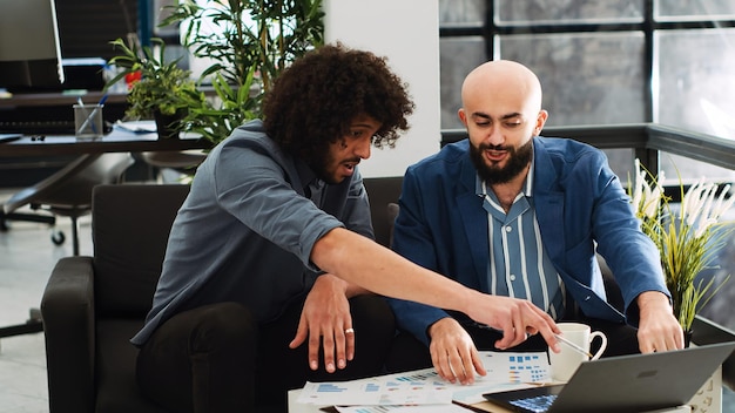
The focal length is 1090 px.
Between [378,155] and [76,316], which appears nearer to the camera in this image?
[76,316]

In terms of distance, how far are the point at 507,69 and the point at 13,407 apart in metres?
2.08

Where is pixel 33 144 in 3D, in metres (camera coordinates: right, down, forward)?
(-1.26, -0.23, 4.13)

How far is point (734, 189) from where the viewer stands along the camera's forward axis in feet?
14.9

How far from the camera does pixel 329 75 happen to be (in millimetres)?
2391

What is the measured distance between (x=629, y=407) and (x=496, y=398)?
0.23m

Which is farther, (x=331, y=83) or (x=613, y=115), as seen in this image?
(x=613, y=115)

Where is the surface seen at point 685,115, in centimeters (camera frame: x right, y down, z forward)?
(159, -46, 546)

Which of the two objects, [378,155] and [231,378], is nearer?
[231,378]

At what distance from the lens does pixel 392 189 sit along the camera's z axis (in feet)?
10.4

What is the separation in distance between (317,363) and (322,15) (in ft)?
5.45

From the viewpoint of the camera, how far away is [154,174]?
802 cm

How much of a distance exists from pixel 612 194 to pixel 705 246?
2.25 feet

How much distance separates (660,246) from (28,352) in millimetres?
2506

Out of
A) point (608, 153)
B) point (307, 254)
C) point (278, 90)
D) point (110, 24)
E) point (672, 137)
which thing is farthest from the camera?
point (110, 24)

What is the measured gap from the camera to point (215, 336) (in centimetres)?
227

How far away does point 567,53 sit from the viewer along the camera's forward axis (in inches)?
210

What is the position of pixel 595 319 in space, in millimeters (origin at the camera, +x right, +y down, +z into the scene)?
(541, 269, 2588)

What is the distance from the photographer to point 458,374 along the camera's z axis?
6.86ft

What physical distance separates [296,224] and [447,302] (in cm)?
33

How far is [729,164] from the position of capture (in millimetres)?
3334

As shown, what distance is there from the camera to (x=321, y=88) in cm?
237

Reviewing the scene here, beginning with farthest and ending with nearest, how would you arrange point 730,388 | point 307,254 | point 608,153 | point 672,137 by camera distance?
point 608,153, point 672,137, point 730,388, point 307,254
